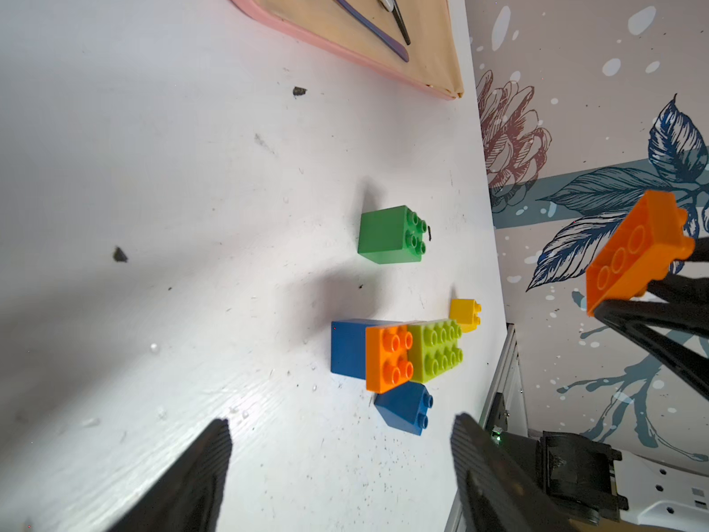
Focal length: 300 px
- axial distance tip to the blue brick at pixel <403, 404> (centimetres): 10
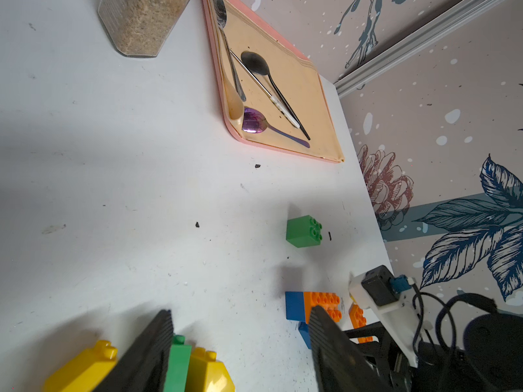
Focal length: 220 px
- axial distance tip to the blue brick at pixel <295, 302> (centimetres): 13
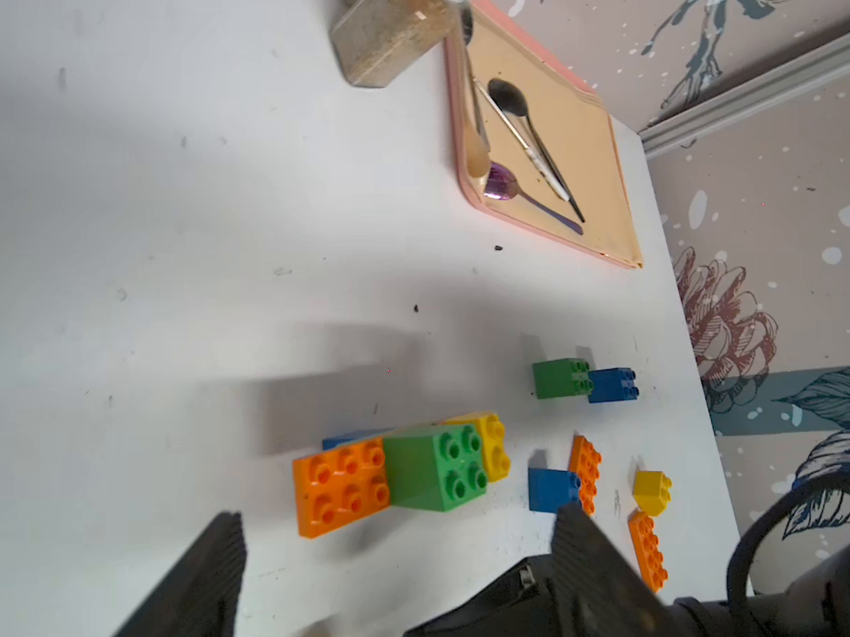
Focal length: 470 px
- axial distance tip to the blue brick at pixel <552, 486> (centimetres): 21
